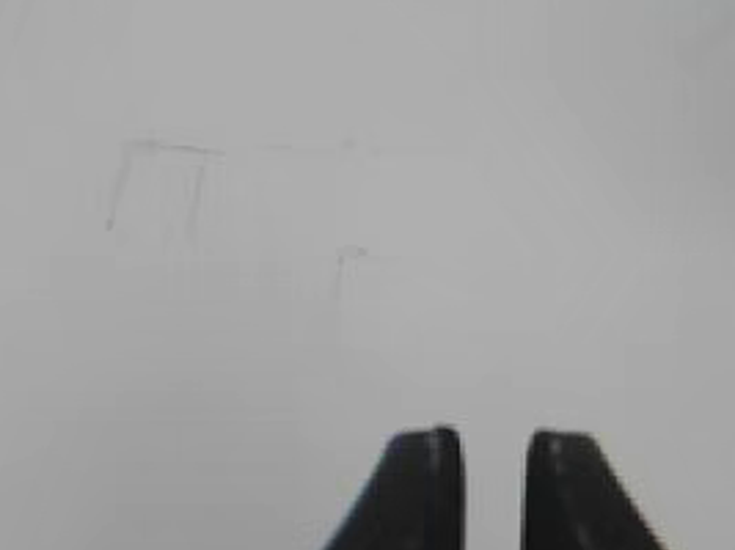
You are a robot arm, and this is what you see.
Relative to the camera, the spot at pixel (31, 127) sits at a depth of 47 cm.
The real-world distance between the spot at pixel (262, 444) and the spot at pixel (31, 127) is approximately 15 cm.
The 3D distance between the spot at pixel (103, 147) and the spot at pixel (706, 163) comes to 21 cm.
Looking through the camera, the spot at pixel (262, 444) is about 40 cm away.
Taking depth into account, the spot at pixel (549, 111) and the spot at pixel (238, 298) are 14 cm apart.
From the viewpoint of this photo, the spot at pixel (477, 114) is 48 cm away.
